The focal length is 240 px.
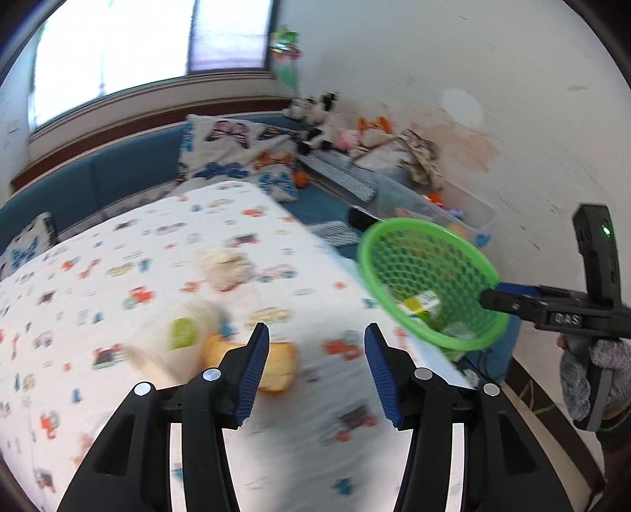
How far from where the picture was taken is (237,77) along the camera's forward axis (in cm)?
137.1

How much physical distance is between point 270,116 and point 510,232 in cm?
128.6

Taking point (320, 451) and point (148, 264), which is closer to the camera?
point (320, 451)

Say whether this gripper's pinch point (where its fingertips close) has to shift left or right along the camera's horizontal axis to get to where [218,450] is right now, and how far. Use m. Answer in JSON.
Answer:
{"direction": "left", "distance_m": 0.024}

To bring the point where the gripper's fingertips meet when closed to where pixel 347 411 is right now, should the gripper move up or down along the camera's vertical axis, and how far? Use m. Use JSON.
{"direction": "down", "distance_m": 0.095}

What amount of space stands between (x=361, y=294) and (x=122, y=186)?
1.177 m

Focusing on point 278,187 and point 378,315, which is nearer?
point 378,315

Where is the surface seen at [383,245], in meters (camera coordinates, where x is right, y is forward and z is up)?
(0.121, 0.420, 0.039)

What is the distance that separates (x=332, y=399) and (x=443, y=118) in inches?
41.45

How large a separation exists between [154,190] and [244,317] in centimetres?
105.9

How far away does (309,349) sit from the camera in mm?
235

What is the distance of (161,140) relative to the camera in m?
0.846

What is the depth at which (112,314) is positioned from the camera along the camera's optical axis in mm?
221

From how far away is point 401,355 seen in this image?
9.0 cm

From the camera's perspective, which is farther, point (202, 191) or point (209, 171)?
point (209, 171)

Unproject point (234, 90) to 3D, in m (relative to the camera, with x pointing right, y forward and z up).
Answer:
(-0.621, 1.423, 1.364)

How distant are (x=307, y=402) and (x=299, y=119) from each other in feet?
4.560

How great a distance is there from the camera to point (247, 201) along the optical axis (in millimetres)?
443

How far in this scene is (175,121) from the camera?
1039mm

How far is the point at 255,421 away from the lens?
17.4 centimetres

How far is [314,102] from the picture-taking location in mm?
1173

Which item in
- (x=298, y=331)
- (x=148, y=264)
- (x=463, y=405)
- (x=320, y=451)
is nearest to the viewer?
(x=463, y=405)

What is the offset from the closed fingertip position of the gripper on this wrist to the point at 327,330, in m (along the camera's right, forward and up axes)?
(0.014, 0.123, -0.032)

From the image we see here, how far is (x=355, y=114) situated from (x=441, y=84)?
0.523m

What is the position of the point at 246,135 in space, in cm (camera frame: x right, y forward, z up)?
(-32.6, 99.8, 63.1)

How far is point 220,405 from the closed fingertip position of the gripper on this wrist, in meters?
0.073

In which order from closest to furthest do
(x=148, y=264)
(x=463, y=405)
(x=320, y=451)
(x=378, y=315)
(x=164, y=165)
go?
(x=463, y=405) → (x=320, y=451) → (x=378, y=315) → (x=148, y=264) → (x=164, y=165)
